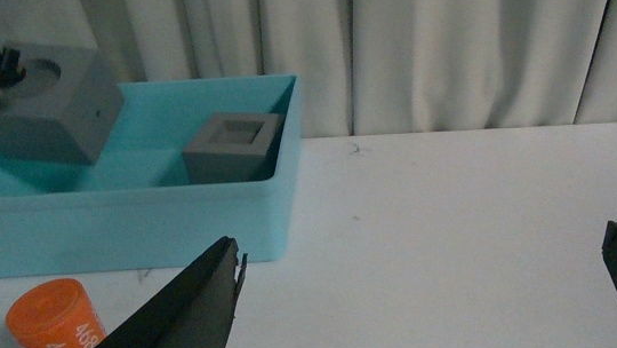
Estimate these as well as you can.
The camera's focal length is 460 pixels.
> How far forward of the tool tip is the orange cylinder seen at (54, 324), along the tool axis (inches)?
Estimated 4.8in.
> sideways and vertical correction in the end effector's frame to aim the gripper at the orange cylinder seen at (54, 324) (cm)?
Move the gripper 21.6cm left and 18.8cm down.
